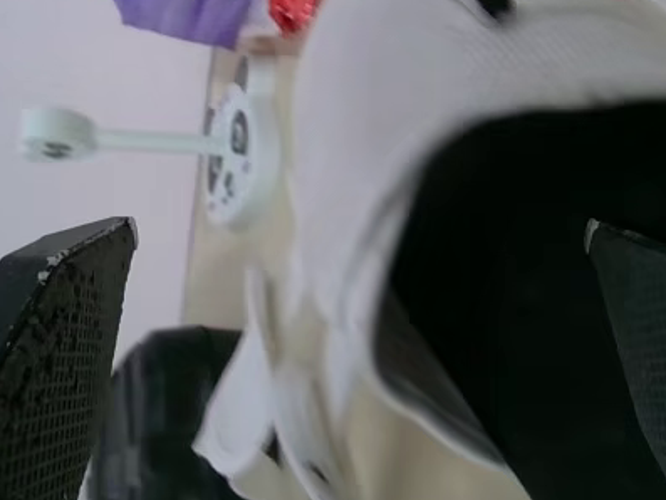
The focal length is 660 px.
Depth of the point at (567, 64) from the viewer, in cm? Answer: 10
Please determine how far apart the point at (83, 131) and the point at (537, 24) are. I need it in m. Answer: 0.30
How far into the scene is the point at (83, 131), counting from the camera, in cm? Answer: 35
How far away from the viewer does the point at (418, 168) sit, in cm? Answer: 11
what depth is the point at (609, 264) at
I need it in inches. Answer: 4
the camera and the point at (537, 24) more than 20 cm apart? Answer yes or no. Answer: No
